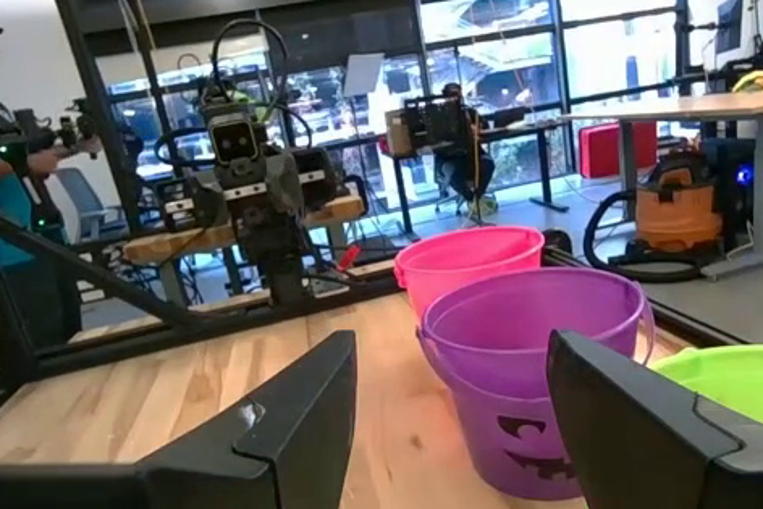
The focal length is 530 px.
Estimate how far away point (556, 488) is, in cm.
33.4
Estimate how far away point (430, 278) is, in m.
0.466
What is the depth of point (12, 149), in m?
1.766
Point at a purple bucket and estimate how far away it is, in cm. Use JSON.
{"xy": [488, 325], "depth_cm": 42.0}
